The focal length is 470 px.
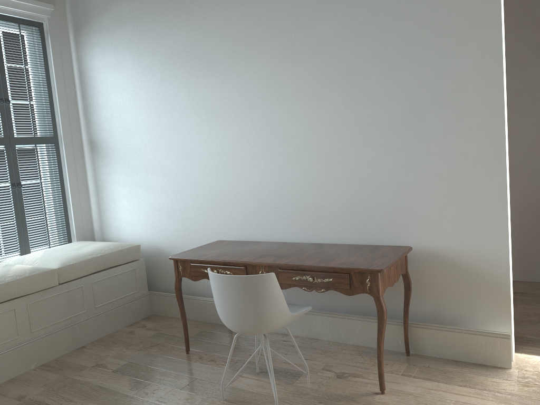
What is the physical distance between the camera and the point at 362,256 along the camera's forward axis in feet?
8.47

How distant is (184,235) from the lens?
149 inches

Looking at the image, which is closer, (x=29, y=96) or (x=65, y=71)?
(x=29, y=96)

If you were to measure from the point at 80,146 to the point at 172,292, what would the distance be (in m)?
1.61

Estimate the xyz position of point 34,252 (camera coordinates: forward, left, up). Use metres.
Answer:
(3.75, 1.89, -0.40)

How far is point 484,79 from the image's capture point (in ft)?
8.20

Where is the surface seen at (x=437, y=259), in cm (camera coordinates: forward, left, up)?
(276, -99, -34)

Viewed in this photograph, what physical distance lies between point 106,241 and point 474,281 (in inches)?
124

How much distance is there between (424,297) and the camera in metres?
2.83

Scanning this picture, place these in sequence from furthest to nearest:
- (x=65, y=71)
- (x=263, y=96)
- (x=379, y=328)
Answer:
(x=65, y=71) > (x=263, y=96) > (x=379, y=328)

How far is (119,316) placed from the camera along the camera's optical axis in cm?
369

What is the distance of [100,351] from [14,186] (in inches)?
60.2

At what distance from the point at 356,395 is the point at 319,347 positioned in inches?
24.9

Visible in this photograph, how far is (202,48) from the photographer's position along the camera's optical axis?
3.44m

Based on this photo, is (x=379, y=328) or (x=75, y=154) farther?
(x=75, y=154)

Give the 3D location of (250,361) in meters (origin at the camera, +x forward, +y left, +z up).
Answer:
(2.90, 0.12, -0.99)

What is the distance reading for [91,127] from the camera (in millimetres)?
4202

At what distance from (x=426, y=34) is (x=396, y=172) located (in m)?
0.79

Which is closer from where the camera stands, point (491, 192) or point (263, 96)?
point (491, 192)

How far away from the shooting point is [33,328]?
3092mm

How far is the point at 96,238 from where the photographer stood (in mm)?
4376

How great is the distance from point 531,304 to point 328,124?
2053 millimetres

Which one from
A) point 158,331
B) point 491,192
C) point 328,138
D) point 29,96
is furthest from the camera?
point 29,96
